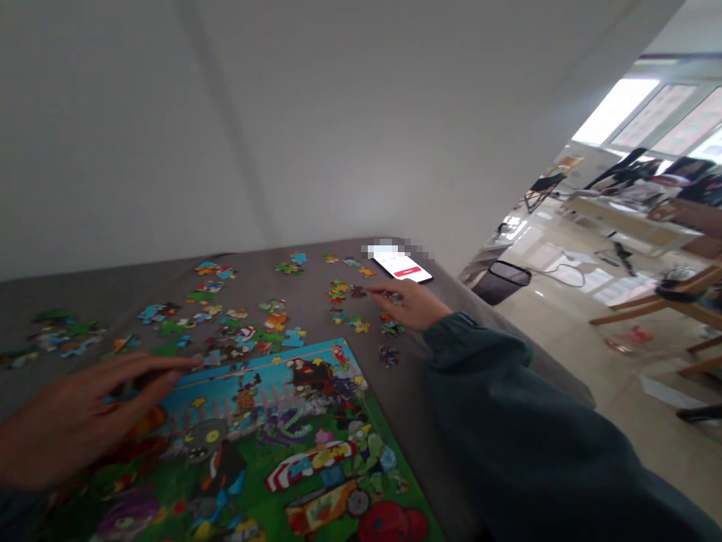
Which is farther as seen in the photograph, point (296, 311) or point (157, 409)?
point (296, 311)

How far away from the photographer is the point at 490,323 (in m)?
0.394

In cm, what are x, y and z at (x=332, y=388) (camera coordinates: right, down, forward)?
(-3.2, 17.9, 27.4)

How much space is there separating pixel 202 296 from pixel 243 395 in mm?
191

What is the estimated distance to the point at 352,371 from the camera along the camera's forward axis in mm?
295

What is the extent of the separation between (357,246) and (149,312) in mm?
378

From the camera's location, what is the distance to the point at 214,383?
262mm

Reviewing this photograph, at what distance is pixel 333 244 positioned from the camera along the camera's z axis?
1.771ft

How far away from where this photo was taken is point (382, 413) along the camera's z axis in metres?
0.259

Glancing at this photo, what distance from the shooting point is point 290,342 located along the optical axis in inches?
12.49

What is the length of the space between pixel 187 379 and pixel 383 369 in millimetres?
219

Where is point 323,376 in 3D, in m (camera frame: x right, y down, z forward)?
(-0.044, 0.166, 0.285)

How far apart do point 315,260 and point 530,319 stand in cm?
178.7

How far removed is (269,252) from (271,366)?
0.274 metres

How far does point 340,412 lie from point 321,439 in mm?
33

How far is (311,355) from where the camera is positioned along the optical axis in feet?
1.004

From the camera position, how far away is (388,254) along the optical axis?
50.9 cm

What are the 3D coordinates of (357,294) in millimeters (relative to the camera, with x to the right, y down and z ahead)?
(-5, 52, 405)

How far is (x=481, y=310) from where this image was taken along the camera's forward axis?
431mm
